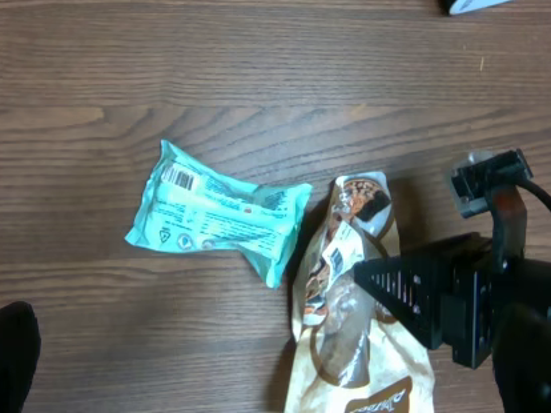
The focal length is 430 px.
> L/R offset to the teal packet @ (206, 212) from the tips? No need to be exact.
4 cm to the left
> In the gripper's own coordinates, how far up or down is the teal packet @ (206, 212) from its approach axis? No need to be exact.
10 cm down
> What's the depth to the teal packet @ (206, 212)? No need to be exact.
33 cm
